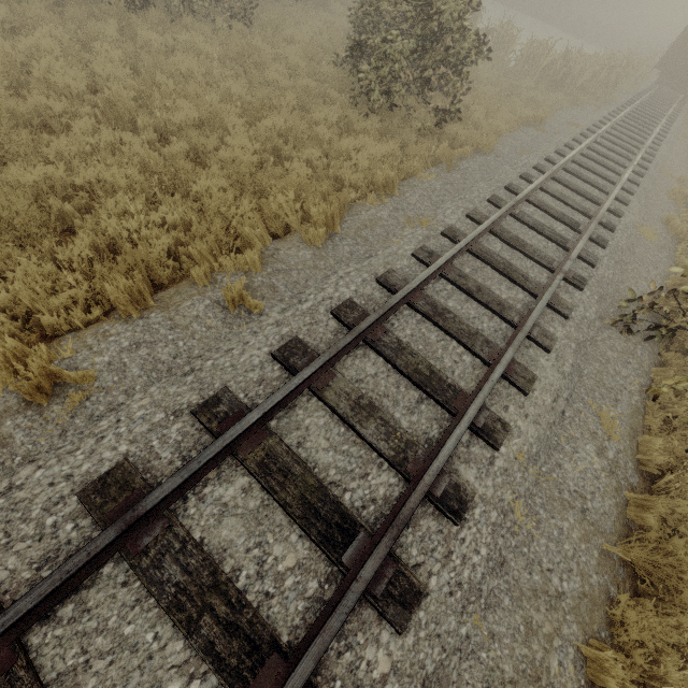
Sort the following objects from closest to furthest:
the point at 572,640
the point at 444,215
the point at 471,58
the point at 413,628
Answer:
the point at 413,628
the point at 572,640
the point at 444,215
the point at 471,58

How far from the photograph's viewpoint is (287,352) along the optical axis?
3.81 m

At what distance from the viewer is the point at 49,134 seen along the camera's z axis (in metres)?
6.23

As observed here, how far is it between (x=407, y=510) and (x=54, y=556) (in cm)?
264

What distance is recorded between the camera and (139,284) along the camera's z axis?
3.96 metres

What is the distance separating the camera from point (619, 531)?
3.91 metres

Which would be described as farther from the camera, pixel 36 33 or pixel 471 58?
pixel 471 58

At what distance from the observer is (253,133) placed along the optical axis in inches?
276

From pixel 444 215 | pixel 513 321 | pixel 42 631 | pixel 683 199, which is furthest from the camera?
pixel 683 199

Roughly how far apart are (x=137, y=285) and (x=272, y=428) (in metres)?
2.34

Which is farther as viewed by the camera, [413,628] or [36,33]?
[36,33]

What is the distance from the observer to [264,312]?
4.32 meters

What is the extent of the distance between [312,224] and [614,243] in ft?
22.3

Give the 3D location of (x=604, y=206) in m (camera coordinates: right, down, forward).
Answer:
(6.10, -3.21, 8.05)

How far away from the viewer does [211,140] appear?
6676 mm

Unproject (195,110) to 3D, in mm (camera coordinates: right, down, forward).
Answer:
(-2999, -4710, 6930)

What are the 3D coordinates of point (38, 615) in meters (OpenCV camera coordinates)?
(-1.94, 1.72, 2.18)

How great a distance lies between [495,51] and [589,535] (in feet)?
78.2

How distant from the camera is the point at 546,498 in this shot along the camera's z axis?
148 inches

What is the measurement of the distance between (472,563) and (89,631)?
2.92m

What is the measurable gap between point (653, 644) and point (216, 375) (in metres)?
5.01
